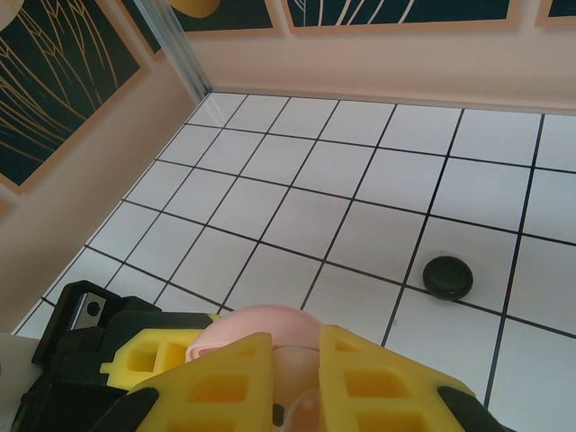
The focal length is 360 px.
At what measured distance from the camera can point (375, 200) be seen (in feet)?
1.563

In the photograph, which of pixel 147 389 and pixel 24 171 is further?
pixel 24 171

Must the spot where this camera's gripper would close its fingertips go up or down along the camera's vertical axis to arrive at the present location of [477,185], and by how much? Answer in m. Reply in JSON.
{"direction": "up", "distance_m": 0.077}

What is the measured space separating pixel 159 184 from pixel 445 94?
0.501 m

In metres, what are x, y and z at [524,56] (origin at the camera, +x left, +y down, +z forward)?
(-0.309, -0.214, 0.460)

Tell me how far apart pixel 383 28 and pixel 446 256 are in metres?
0.350

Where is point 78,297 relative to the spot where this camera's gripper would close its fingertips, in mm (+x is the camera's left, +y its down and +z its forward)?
(90, -2, 55)

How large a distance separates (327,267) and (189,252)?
0.209 m

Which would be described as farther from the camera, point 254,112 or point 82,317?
point 254,112

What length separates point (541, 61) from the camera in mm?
457

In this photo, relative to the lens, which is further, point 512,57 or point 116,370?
point 512,57

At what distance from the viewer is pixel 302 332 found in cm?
9.8

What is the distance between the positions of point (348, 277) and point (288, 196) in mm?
162

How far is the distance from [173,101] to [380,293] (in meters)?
0.613

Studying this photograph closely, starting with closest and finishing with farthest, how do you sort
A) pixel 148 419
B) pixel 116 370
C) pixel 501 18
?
pixel 148 419 < pixel 116 370 < pixel 501 18

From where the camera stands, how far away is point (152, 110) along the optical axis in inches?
28.73

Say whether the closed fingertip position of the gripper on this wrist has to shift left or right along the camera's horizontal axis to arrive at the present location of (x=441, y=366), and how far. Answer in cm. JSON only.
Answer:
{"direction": "right", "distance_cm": 14.7}

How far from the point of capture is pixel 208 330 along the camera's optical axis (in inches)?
4.11

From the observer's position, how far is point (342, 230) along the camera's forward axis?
0.464m

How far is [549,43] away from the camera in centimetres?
43.7

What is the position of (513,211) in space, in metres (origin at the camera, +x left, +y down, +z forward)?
(-0.263, -0.010, 0.410)

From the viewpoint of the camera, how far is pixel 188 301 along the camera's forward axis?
1.547ft

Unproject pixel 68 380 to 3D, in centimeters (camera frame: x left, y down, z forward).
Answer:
(7.5, 5.5, 12.0)

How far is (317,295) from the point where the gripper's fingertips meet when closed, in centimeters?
33.6

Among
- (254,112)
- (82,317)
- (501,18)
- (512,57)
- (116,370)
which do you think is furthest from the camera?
(254,112)

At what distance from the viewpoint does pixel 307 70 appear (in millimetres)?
649

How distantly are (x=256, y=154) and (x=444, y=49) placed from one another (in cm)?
32.3
